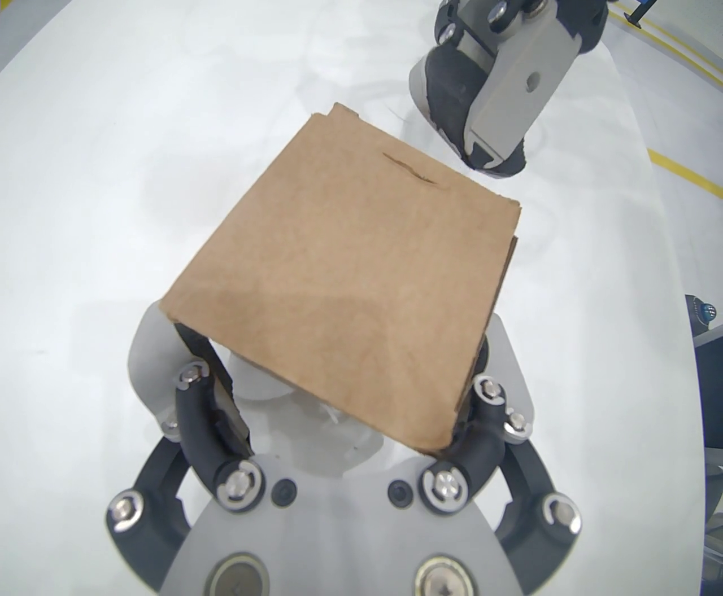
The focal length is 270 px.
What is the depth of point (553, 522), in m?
0.058
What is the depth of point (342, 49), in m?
0.218
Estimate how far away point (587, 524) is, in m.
0.144
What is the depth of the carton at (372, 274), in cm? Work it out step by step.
Real span ~ 9.5 cm
Opposite edges: (238, 202), (484, 335)
Apparent span = sqrt((484 - 238)**2 + (335 - 202)**2) = 280 px
Distance = focal length * real span / apparent span = 270 * 9.5 / 280 = 9.2 cm
